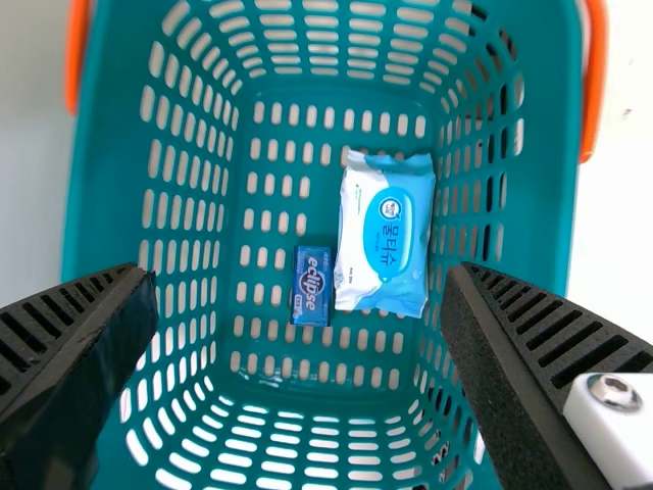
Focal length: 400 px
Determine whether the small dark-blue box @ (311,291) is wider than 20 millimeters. yep
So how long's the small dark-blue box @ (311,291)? about 3.0 inches
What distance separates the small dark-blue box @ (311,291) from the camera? about 15.0 inches
